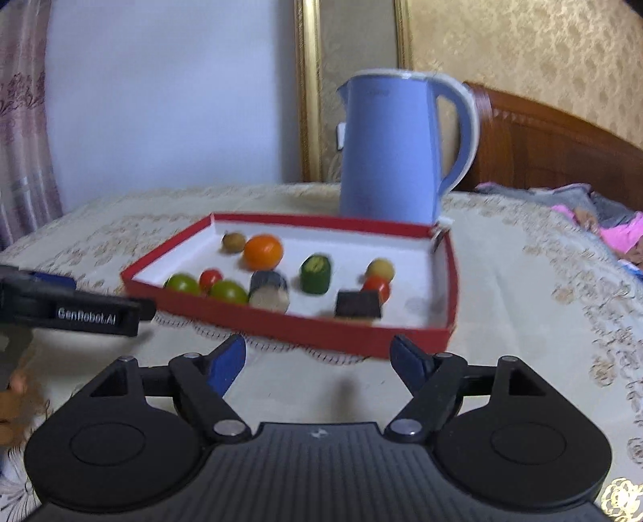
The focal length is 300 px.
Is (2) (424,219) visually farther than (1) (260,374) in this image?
Yes

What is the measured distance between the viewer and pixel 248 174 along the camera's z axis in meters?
1.11

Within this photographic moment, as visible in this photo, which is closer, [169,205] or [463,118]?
[463,118]

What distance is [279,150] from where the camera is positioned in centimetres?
107.8

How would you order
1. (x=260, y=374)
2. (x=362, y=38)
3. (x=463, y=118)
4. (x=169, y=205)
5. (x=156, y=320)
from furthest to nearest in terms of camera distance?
(x=362, y=38) > (x=169, y=205) > (x=463, y=118) > (x=156, y=320) > (x=260, y=374)

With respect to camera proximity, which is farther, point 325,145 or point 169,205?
point 325,145

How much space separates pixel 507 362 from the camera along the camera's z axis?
79 millimetres

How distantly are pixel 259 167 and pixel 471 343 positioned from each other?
3.472 feet

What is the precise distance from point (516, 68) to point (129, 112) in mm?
1681

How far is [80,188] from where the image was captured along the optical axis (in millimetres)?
1059

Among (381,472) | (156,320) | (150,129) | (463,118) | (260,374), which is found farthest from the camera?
(150,129)

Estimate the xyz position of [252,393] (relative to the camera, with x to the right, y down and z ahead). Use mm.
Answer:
(-44, 84, 184)

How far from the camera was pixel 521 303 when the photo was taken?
25.1 cm

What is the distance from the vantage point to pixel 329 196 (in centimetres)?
59.1

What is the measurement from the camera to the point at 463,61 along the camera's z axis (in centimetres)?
88.8

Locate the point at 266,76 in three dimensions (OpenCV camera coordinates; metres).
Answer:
(-0.195, -0.714, 0.943)

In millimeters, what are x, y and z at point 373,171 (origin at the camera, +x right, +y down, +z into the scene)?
(73, -129, 383)

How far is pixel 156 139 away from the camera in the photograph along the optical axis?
1.02 meters

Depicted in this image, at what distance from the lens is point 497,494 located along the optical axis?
0.108 ft

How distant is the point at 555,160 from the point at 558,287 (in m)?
1.17

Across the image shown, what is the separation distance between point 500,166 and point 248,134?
0.98m

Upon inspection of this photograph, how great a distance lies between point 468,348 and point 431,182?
0.26 metres

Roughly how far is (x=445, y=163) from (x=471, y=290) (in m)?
0.97
